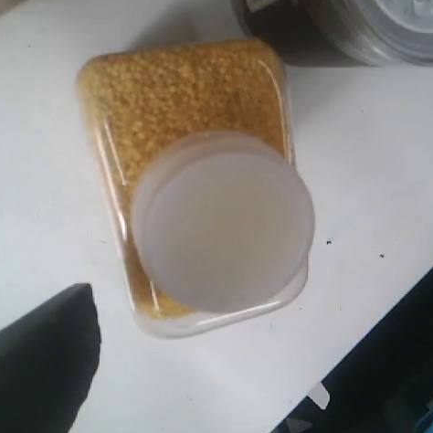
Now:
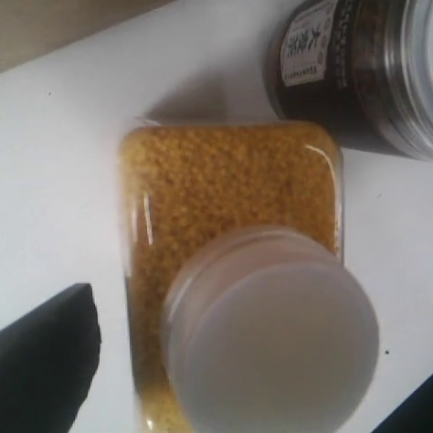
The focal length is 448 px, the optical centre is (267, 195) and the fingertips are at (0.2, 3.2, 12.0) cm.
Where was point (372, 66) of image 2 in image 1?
out of view
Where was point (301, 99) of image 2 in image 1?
[263, 21]
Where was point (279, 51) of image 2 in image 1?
out of view
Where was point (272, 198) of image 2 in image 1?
[222, 109]
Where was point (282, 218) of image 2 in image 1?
[233, 126]
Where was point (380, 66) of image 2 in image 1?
out of view
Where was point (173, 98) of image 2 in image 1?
[146, 33]
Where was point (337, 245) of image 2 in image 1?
[289, 147]
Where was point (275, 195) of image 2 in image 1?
[224, 105]
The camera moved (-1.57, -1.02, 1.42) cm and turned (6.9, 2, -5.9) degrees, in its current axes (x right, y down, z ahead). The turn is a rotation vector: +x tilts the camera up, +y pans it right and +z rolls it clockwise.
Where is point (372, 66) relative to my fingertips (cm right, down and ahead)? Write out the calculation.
Same point in image 1: out of view, so can't triangulate
Depth ~ 13.6 cm
Right of the camera = (x - centre x) * depth / focal length = (372 - 267) * 13.6 / 448 = 3.2 cm
Down from the camera = (y - centre y) * depth / focal length = (66 - 195) * 13.6 / 448 = -3.9 cm
From the fingertips = (right, down, depth) - fingertips = (3.2, -3.9, 13.6) - (0.2, 3.2, 12.0) = (3.0, -7.1, 1.6) cm
Between the fingers? no
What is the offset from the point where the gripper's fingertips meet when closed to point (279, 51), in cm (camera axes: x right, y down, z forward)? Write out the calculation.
Same point in image 1: out of view, so can't triangulate
Depth ~ 21.2 cm
Right of the camera = (x - centre x) * depth / focal length = (279 - 267) * 21.2 / 448 = 0.6 cm
Down from the camera = (y - centre y) * depth / focal length = (51 - 195) * 21.2 / 448 = -6.8 cm
From the fingertips = (right, down, depth) - fingertips = (0.6, -6.8, 21.2) - (0.2, 3.2, 12.0) = (0.4, -10.0, 9.2) cm
Between the fingers? no
